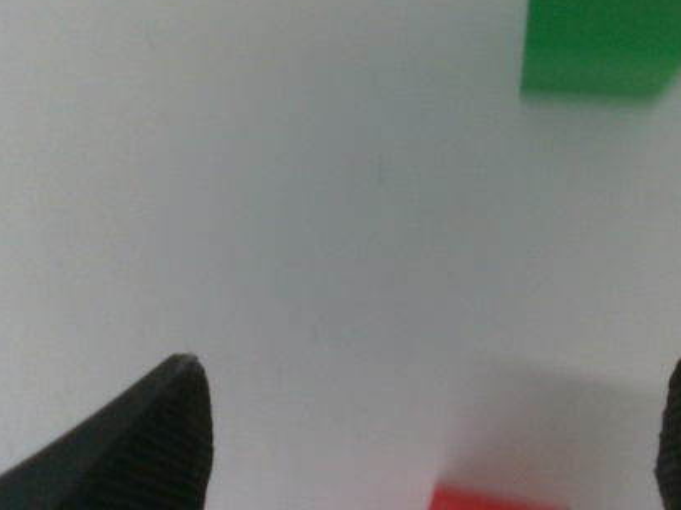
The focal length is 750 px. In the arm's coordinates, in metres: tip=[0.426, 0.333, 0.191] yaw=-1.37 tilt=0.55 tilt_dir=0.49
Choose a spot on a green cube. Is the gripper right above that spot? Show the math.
Green cube: at (610, 7)
Going straight down, the gripper lands at: (487, 372)
Offset right in the picture ≈ 0.041 m
Offset up in the picture ≈ 0.113 m
Picture right, in the arm's axes = (cos(yaw), sin(yaw)) = (cos(-1.37), sin(-1.37)) = (0.199, -0.980)
Picture up, in the arm's axes = (-sin(yaw), cos(yaw)) = (0.980, 0.199)
Move = offset right · picture right + offset up · picture up = 0.041 · (0.199, -0.980) + 0.113 · (0.980, 0.199) = (0.119, -0.018) m
Goal = tip + move = (0.426, 0.333) + (0.119, -0.018) = (0.545, 0.315) m
Length of the move = √(0.119² + (-0.018)²) = 0.120 m
Lined up (within 0.02 m)? 0.120 ≥ 0.02, so no
